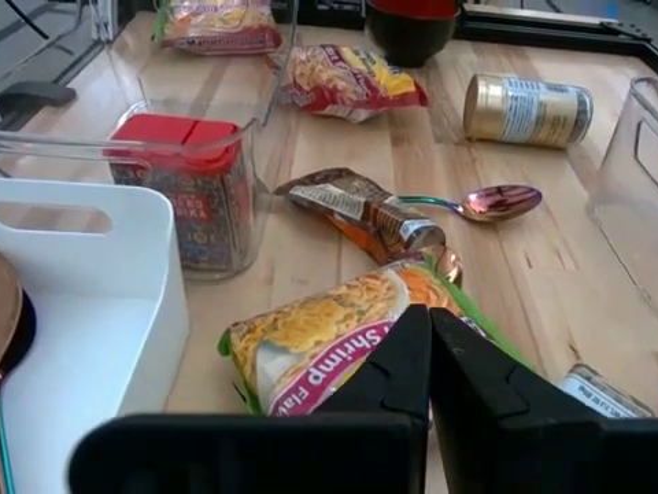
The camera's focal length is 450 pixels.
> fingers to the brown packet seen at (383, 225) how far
Approx. 193 mm
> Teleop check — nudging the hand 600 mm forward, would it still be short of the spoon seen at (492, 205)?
Nope
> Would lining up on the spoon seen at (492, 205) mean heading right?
Yep
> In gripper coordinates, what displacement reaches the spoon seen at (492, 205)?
70 mm to the right, 34 mm down, 240 mm forward
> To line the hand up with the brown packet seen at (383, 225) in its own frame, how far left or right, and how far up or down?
14 mm to the left, 35 mm down
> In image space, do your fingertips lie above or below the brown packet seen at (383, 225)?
Below
